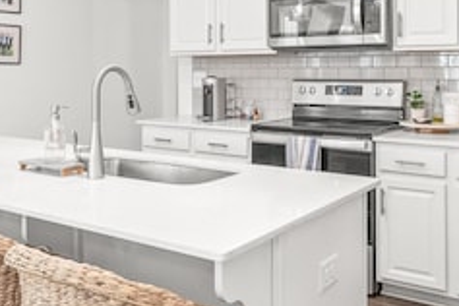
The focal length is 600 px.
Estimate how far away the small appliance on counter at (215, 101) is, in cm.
448.4
